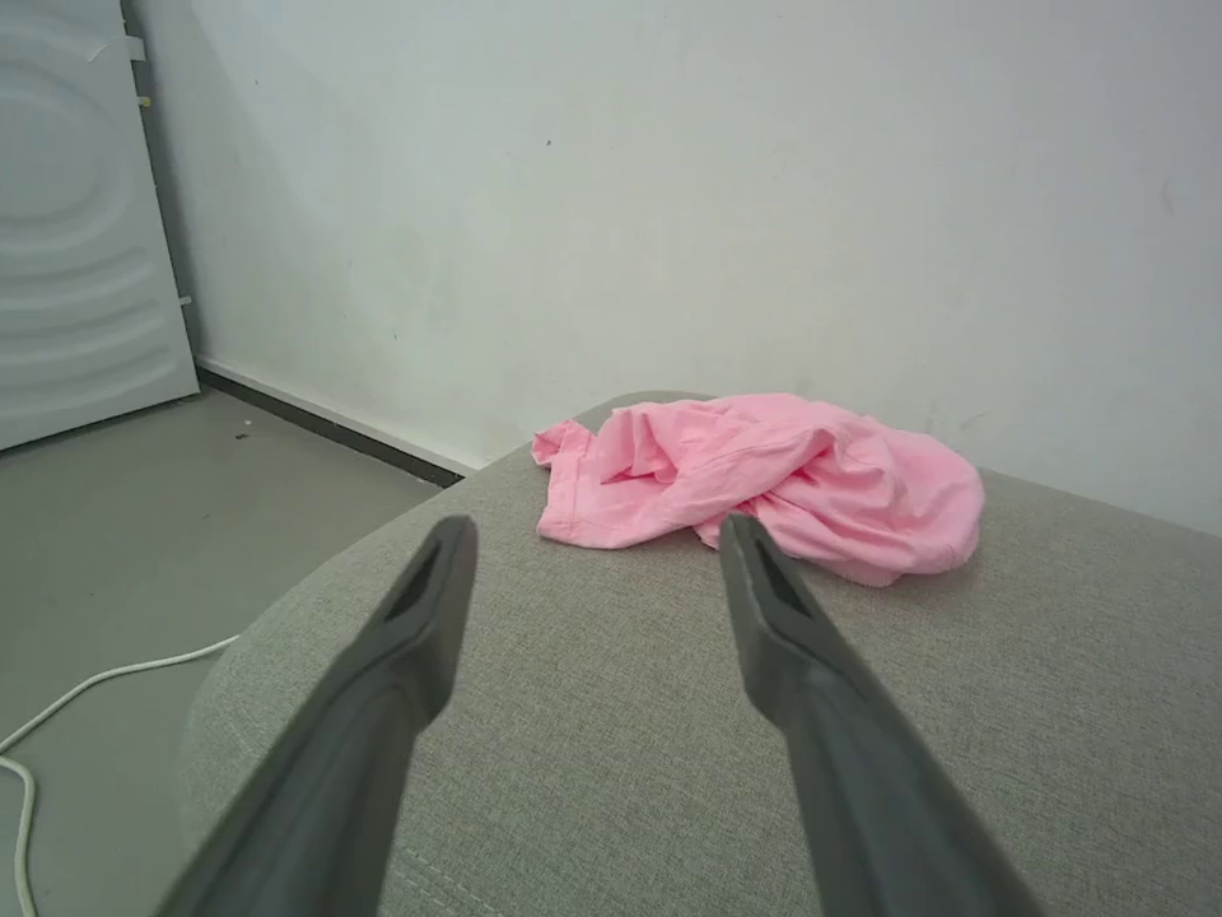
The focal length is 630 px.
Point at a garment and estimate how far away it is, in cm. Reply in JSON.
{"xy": [777, 476], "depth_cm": 33.6}
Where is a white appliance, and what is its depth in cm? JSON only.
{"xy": [1, 229], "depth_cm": 99.4}
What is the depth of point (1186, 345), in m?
0.528
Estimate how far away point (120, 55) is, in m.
1.051
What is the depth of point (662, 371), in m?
0.823
